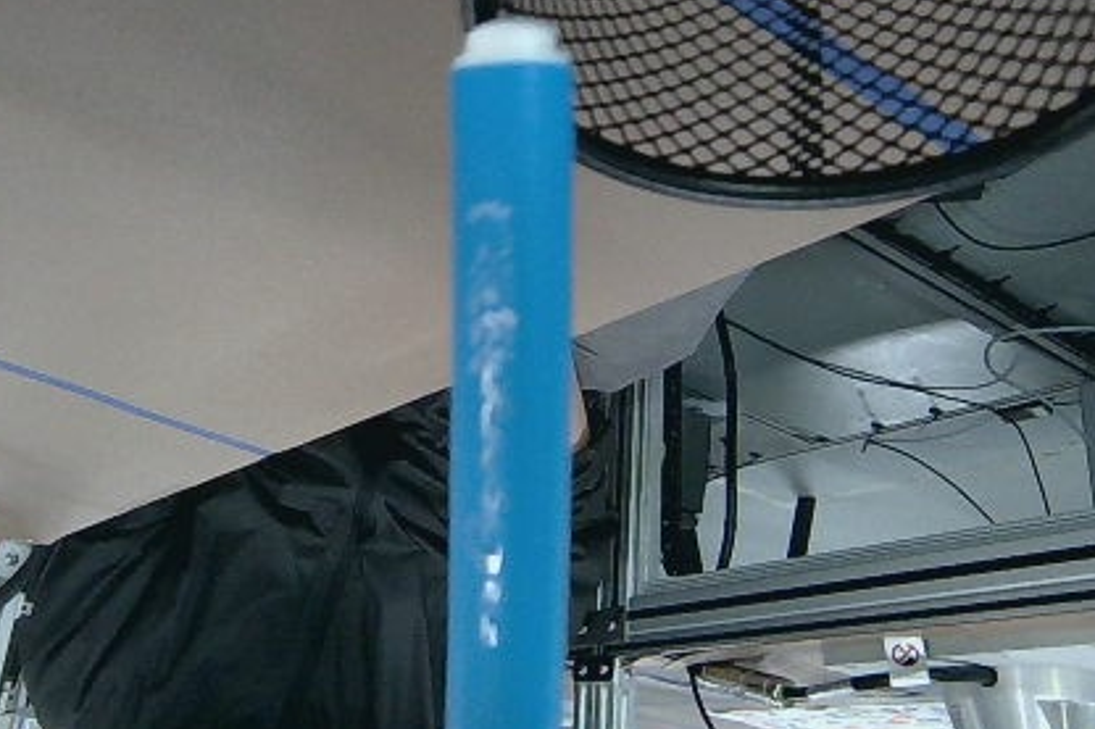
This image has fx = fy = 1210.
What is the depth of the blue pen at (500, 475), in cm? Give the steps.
Physical span ≈ 1.3 cm
Endpoints: (450, 475), (568, 477)
Apparent span = √((568 − 450)² + (477 − 475)²) = 118 px
Depth = focal length × physical span / apparent span = 1210 × 1.3 / 118 = 13.3 cm
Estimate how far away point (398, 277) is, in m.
0.452
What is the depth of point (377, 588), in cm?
110.3
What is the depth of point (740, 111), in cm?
19.5
